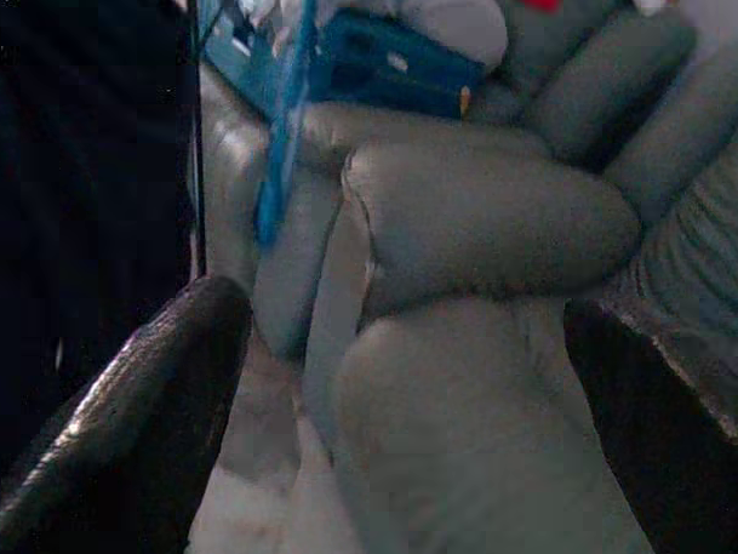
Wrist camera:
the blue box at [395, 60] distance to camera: 86.3 cm
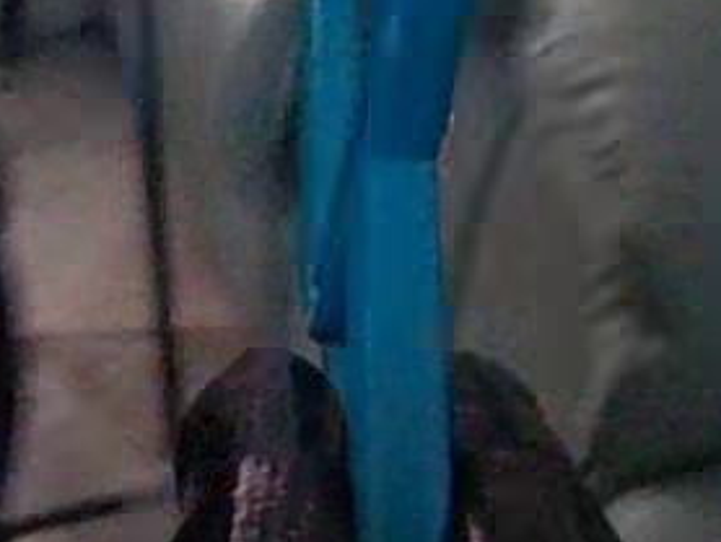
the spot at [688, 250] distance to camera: 38.2 cm
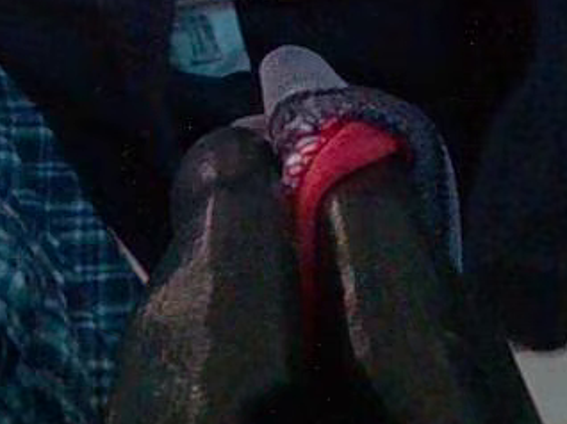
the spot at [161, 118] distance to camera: 23.5 cm
